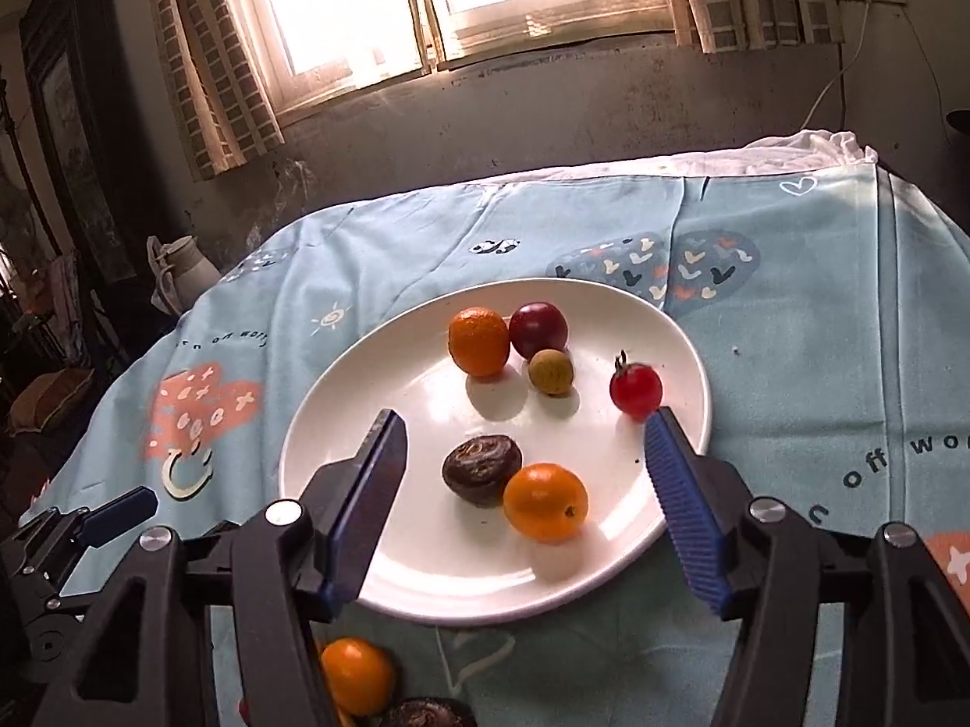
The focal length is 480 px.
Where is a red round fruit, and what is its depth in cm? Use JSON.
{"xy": [537, 327], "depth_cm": 31.2}
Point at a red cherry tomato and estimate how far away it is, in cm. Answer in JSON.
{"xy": [637, 384], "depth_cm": 24.9}
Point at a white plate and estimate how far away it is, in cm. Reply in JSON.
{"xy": [450, 563], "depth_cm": 21.1}
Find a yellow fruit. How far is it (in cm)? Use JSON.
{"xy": [550, 370], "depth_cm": 28.8}
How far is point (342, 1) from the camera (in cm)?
96.6
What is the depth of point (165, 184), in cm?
128.6
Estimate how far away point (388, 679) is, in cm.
15.1
